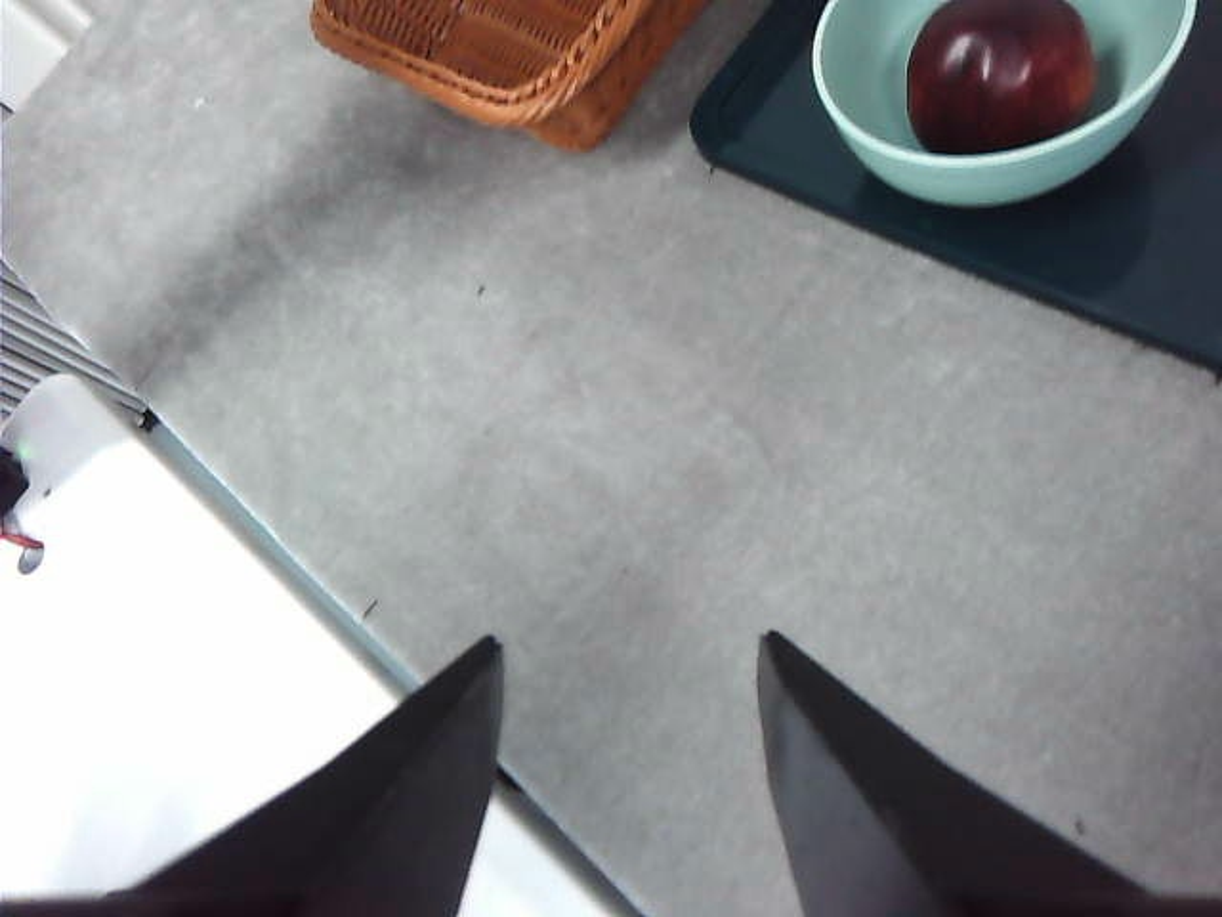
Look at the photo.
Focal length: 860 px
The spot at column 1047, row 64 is five centimetres above the countertop.
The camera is thirty centimetres above the countertop.
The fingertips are nineteen centimetres off the countertop.
